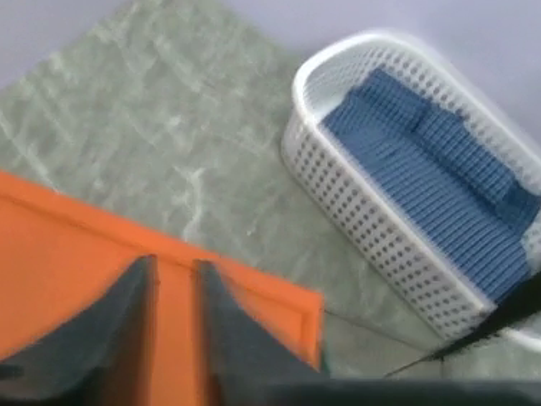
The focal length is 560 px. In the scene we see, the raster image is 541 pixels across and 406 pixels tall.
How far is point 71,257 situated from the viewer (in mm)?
296

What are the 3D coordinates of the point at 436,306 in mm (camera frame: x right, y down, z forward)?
(153, 96, 544)

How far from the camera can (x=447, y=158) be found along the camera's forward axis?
0.66 meters

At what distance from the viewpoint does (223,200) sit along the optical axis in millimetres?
549

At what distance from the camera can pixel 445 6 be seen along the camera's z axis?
63.9 cm

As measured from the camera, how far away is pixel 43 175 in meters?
0.48

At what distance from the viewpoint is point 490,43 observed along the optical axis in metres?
0.65

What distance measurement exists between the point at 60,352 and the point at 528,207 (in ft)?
2.17

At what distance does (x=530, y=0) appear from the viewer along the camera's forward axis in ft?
1.98

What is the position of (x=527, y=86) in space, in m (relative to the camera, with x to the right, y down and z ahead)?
(0.282, -0.129, 0.661)

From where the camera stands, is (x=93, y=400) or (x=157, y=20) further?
(x=157, y=20)

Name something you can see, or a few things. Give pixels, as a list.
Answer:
- white basket (370, 164)

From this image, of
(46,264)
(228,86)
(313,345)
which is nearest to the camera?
(46,264)

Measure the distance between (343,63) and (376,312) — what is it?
27.3cm

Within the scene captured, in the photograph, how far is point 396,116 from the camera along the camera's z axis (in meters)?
0.69

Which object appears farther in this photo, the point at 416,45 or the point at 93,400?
the point at 416,45

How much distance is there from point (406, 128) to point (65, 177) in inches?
16.07

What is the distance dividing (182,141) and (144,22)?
17.0 centimetres
